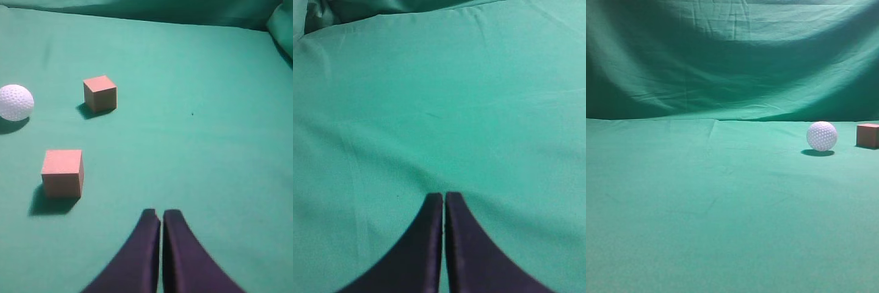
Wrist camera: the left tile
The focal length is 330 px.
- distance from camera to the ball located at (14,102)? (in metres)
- 0.359 m
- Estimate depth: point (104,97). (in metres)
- 0.398 m
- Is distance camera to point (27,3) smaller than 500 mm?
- No
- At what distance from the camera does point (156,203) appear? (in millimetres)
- 299 mm
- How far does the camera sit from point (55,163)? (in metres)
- 0.286 m
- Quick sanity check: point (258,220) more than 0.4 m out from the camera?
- No
